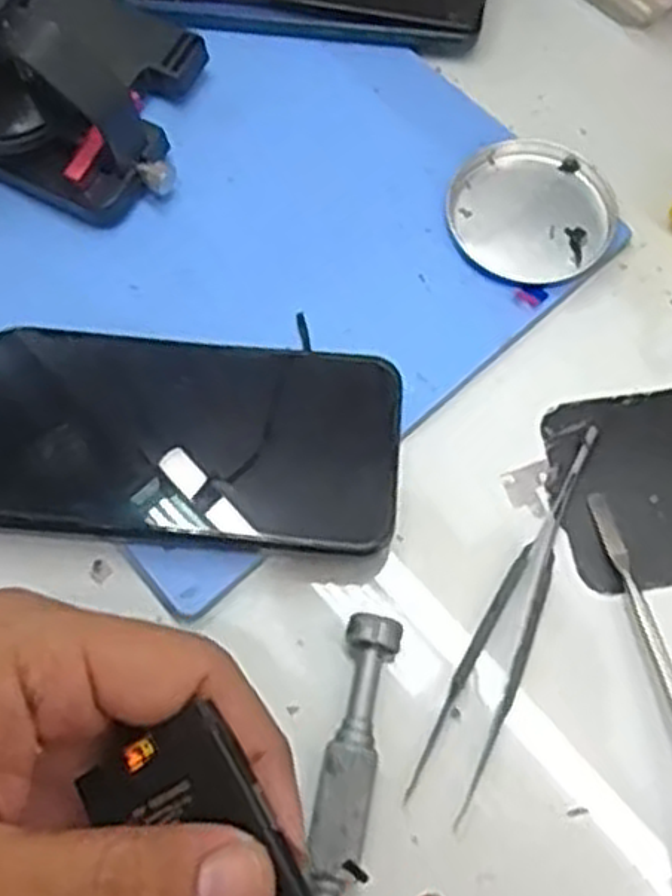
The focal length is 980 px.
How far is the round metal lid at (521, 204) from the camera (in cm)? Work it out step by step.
Edges: (445, 213), (619, 214)
Real span parallel to the image plane ~ 6.9 cm
Span in the image = sqrt((619 - 445)**2 + (214 - 213)**2) = 174 px
Depth = focal length * real span / span in the image = 980 * 6.9 / 174 = 38.9 cm
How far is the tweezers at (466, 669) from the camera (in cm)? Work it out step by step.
Edges: (596, 427), (406, 802)
Real span parallel to the image plane ~ 13.7 cm
Span in the image = sqrt((596 - 406)**2 + (802 - 427)**2) = 420 px
Depth = focal length * real span / span in the image = 980 * 13.7 / 420 = 32.0 cm
